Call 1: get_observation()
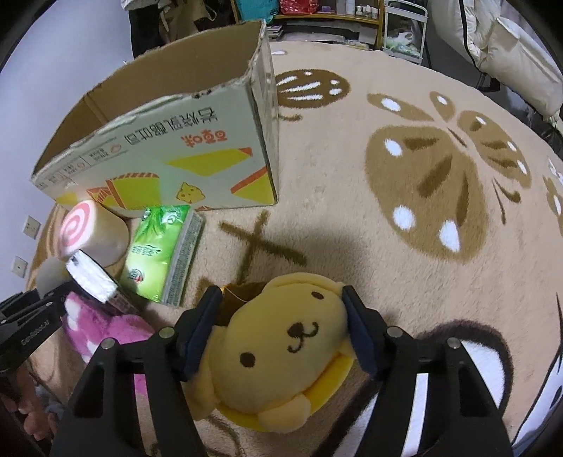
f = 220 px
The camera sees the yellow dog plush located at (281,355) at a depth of 0.077 m.
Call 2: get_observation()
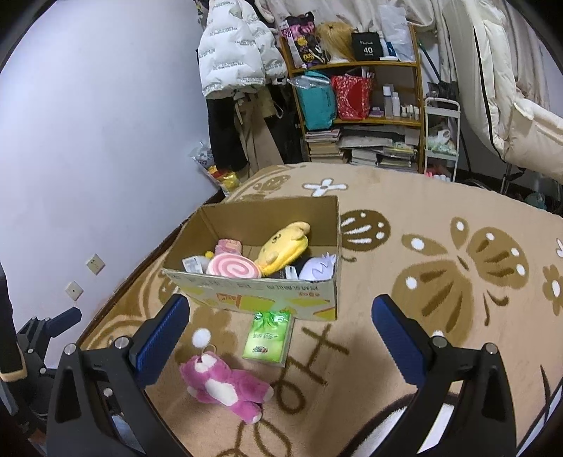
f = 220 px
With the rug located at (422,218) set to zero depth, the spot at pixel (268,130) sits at 0.772 m.
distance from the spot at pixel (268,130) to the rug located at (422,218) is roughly 1.020 m
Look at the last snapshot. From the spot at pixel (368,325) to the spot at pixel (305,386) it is 0.119 m.
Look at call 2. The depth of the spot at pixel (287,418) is 0.190 m.
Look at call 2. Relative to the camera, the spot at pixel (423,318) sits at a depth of 0.239 m.
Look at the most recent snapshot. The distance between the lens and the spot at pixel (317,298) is 0.239 m.
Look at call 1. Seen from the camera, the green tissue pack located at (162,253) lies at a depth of 0.133 m.
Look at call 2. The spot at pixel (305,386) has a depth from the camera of 0.219 m.
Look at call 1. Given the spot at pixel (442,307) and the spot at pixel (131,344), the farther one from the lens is the spot at pixel (442,307).
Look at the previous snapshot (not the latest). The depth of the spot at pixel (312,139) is 0.196 m.
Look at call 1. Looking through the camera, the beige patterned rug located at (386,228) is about 0.153 m away.
